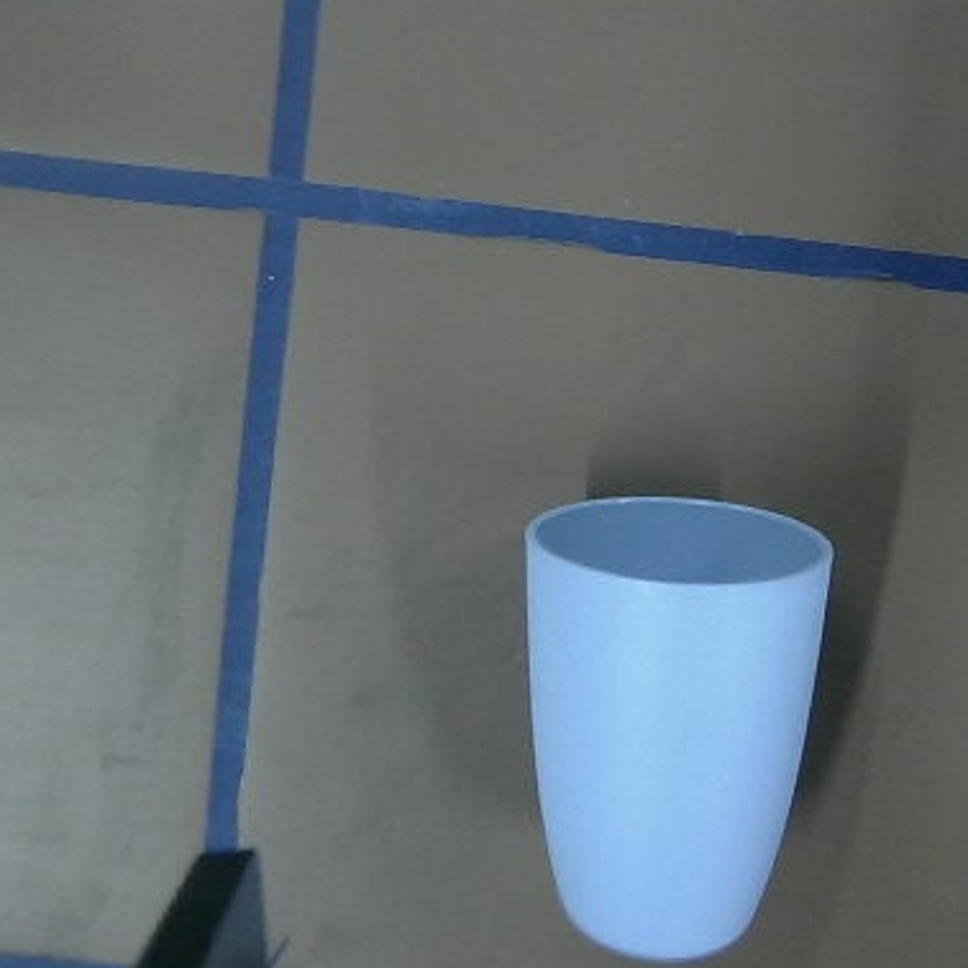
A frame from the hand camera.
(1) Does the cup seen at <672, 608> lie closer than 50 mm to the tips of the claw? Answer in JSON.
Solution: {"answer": false}
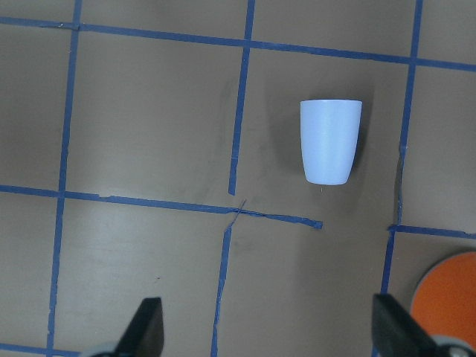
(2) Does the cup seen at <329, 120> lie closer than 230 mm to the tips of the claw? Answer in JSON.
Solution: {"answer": false}
